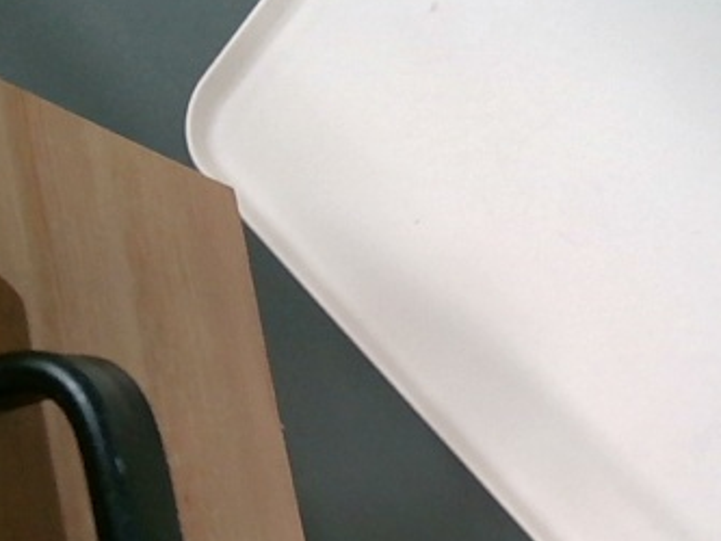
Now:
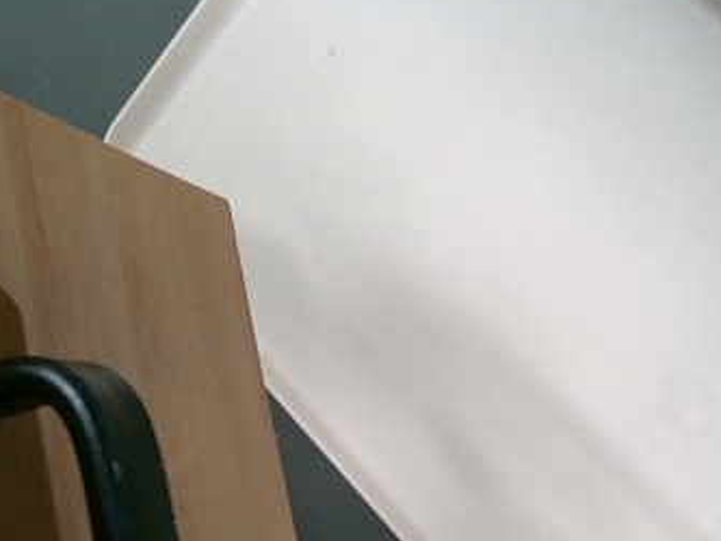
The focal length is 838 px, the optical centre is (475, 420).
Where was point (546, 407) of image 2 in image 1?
[662, 376]
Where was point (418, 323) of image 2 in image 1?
[526, 288]
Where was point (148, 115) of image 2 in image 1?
[237, 72]
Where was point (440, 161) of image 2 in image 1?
[551, 120]
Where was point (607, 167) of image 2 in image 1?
out of view
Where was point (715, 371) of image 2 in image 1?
out of view
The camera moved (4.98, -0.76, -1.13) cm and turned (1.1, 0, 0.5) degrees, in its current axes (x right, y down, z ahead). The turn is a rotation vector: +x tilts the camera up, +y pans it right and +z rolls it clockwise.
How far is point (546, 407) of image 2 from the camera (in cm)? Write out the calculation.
In image 1: (662, 376)
Lens distortion: small
Without the rotation = (662, 376) rotated by (-1.1, 0, -0.5) degrees = (662, 390)
Shift in x = 662 - 546 = 116 px
Pixels from centre = 662 - 475 = 187 px
Depth = (focal length · move right - pixels from centre · move ahead) / shift = (838 · 4.98 - 187 · (-1.13)) / 116 = (4173.24 - (-211.31)) / 116 = 4384.55 / 116 = 37.8 cm
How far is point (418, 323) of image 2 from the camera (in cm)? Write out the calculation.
In image 1: (526, 288)
Lens distortion: small
Without the rotation = (526, 288) rotated by (-1.1, 0, -0.5) degrees = (525, 304)
Shift in x = 525 - 418 = 107 px
Pixels from centre = 525 - 475 = 50 px
Depth = (focal length · move right - pixels from centre · move ahead) / shift = (838 · 4.98 - 50 · (-1.13)) / 107 = (4173.24 - (-56.5)) / 107 = 4229.74 / 107 = 39.5 cm
